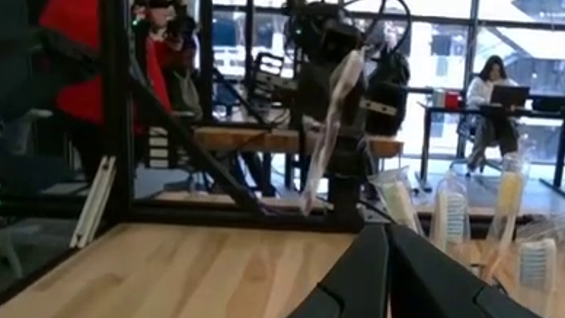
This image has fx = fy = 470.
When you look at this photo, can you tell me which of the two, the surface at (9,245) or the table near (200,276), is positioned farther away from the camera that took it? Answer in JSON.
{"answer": "surface at (9,245)"}
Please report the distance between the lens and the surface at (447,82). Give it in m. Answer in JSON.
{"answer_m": 4.25}
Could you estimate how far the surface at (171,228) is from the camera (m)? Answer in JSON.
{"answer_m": 0.77}
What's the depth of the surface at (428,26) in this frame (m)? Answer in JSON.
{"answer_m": 4.19}
